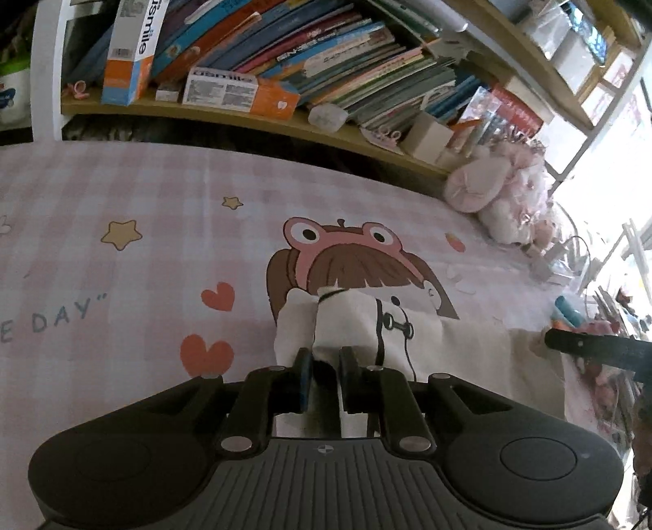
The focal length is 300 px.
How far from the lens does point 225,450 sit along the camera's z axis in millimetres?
55

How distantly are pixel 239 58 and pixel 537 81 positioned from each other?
57.1cm

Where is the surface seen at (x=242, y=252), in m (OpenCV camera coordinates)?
(-0.068, -0.024, 0.240)

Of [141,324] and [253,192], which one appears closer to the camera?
[141,324]

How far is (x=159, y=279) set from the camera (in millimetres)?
194

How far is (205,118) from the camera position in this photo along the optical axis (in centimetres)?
31.1

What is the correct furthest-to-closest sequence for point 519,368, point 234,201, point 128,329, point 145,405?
1. point 234,201
2. point 519,368
3. point 128,329
4. point 145,405

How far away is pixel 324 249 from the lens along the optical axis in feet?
0.924

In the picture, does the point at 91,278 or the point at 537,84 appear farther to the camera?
the point at 537,84

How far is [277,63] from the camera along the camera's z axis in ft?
1.081

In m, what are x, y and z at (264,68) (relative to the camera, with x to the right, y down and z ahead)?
(-0.083, -0.287, 0.330)

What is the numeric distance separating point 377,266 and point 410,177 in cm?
30.8

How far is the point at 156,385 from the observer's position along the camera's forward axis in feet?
0.492

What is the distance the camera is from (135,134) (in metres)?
0.325

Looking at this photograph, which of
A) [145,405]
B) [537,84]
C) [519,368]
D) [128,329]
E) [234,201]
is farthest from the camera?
[537,84]

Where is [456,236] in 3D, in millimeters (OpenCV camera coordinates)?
(192, -68, 419)

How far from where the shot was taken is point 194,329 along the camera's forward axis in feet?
0.599

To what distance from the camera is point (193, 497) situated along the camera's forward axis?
40mm

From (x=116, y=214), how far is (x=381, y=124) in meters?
0.408

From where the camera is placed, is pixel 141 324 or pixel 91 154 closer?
pixel 141 324

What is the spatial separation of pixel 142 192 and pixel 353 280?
0.699 feet

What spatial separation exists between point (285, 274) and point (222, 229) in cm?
6.8

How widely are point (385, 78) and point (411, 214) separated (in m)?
0.220
